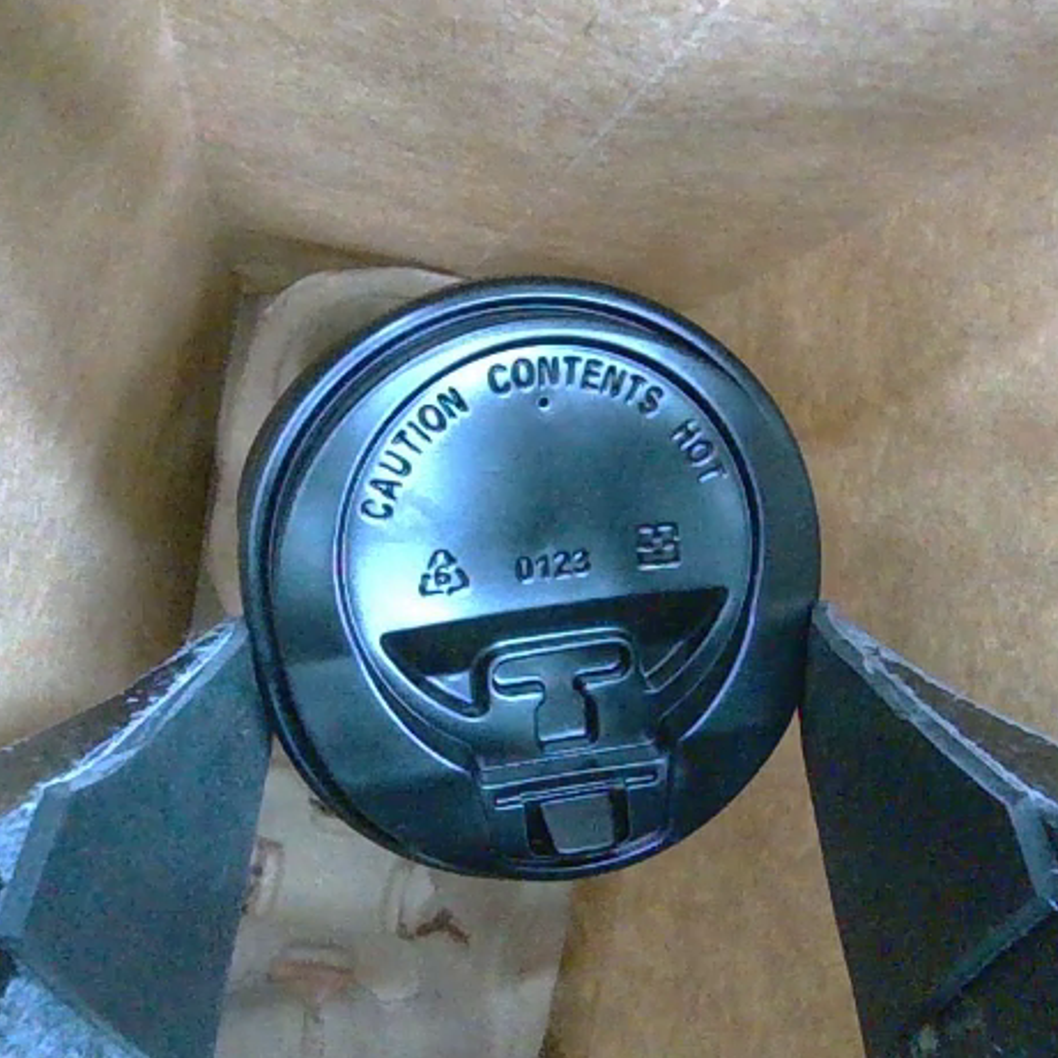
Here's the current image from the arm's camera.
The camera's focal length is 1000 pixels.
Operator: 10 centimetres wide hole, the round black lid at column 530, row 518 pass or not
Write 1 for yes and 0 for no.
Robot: 1
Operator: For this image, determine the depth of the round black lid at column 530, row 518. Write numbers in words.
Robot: Eleven centimetres.
